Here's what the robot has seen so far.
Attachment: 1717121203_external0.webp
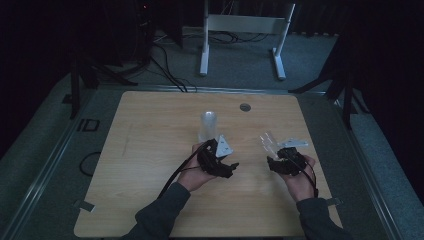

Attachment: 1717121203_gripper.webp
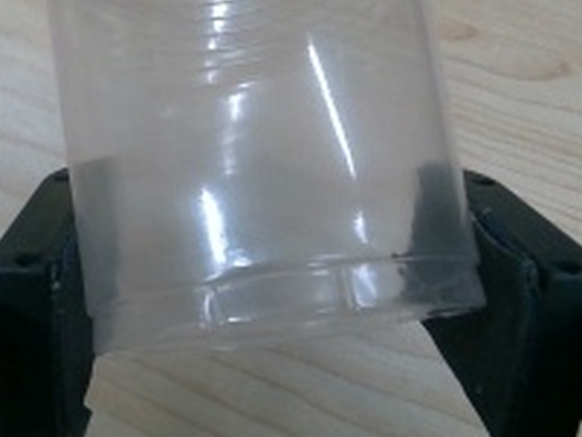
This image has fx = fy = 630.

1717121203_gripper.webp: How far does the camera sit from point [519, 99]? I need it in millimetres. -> 213
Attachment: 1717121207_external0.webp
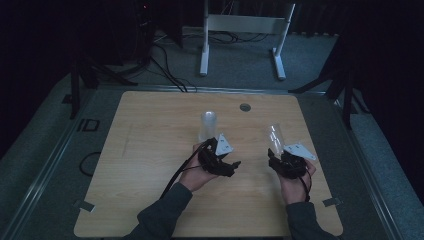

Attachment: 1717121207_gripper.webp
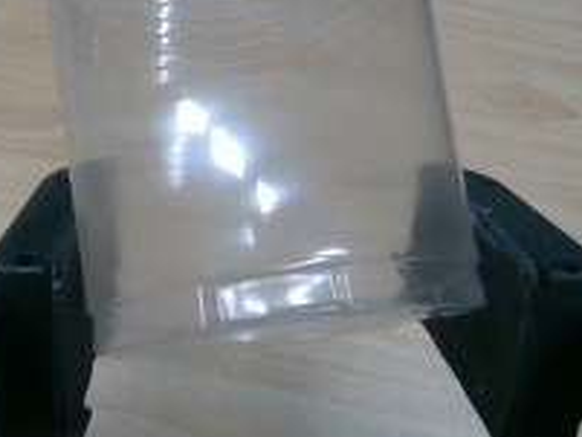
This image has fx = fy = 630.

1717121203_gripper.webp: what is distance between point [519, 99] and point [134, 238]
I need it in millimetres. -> 170
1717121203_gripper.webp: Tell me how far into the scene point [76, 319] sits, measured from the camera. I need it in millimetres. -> 77
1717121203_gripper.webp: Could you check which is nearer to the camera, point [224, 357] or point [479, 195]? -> point [479, 195]
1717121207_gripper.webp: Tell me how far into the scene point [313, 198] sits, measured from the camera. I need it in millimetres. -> 77
